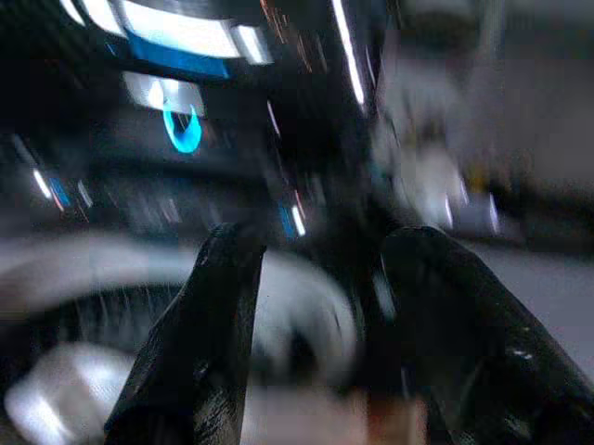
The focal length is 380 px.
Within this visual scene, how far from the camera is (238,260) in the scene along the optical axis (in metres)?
0.08

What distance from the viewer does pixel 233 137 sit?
1.366 ft

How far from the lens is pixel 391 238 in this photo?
9.8cm

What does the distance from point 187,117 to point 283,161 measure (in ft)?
0.38

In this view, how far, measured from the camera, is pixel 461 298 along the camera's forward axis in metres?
0.07

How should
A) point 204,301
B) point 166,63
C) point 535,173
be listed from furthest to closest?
point 535,173
point 166,63
point 204,301

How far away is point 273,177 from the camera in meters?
0.44

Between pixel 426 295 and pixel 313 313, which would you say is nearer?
pixel 426 295

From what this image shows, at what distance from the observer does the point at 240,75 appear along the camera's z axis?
38.8 cm

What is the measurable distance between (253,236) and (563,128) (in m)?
1.01

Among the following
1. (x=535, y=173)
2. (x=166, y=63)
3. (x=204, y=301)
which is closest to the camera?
(x=204, y=301)

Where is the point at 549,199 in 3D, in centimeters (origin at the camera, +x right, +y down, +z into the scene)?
(58.1, -4.2, 86.1)

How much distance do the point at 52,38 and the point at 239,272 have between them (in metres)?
0.40

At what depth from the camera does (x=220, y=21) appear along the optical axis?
361 mm

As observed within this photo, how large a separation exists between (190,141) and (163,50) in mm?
94

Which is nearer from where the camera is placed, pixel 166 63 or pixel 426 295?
pixel 426 295

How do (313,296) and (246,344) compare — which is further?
(313,296)

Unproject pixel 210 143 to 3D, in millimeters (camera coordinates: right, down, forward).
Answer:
(-96, -83, 416)

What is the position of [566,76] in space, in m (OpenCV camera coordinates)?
(0.599, -0.316, 0.835)

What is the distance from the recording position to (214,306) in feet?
0.21

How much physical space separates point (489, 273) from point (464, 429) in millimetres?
30

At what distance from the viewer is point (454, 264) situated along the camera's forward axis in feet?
0.24
